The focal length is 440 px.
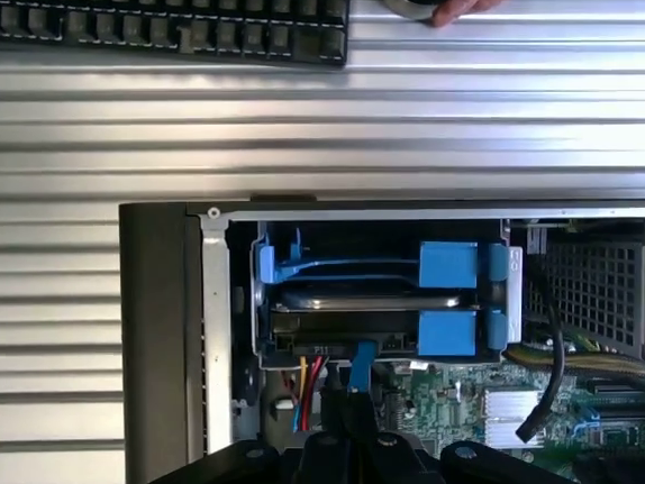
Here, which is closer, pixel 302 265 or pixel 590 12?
pixel 302 265

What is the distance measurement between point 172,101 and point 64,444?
29.4cm

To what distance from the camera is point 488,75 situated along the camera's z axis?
36.2 cm

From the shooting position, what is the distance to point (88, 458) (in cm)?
35.5

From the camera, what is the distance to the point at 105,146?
0.348 m

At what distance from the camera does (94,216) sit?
35.0 cm

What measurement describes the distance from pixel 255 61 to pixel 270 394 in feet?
0.802

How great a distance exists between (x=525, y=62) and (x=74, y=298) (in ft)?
1.364

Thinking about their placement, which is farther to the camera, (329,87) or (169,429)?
(329,87)

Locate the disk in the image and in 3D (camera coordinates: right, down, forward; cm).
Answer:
(366,300), at (2.1, 2.8, 21.0)

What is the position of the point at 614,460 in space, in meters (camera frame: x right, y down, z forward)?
(0.217, 0.163, 0.334)

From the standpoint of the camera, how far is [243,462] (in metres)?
0.097

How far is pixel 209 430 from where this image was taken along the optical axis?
0.611ft

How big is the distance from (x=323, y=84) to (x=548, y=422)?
32.3 cm

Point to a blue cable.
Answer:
(360, 362)

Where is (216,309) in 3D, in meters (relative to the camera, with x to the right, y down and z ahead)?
(-0.045, 0.028, 0.184)

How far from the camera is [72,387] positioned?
353 millimetres

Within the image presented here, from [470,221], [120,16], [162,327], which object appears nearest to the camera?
[162,327]

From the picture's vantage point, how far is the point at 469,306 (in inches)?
8.36
